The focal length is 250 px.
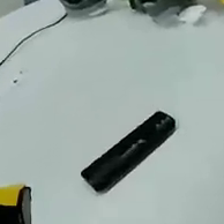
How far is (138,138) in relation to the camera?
1.080ft

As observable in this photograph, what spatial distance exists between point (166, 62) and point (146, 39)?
115 mm

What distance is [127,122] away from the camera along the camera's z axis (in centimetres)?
37.1

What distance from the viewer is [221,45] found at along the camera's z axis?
18.88 inches

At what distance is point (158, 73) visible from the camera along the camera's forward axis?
0.447 m

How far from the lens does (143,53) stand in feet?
1.670

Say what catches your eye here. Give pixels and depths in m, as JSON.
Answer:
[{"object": "black remote control", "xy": [128, 150], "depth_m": 0.317}]

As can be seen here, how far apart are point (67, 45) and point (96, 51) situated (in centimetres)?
9.6

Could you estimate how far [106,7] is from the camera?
0.772 meters

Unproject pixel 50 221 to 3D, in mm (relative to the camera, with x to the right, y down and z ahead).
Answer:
(-81, 135, 276)

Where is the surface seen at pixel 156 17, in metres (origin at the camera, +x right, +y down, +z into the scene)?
(0.115, -0.252, 0.614)

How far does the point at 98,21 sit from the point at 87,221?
576 mm

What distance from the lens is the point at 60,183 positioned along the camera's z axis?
1.034 ft

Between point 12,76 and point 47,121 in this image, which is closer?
point 47,121

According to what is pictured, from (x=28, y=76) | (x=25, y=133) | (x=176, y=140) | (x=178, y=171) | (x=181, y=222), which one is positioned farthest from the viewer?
(x=28, y=76)

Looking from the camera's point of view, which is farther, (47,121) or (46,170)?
(47,121)

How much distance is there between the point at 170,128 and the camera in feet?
1.100

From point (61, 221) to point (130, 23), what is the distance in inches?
21.09
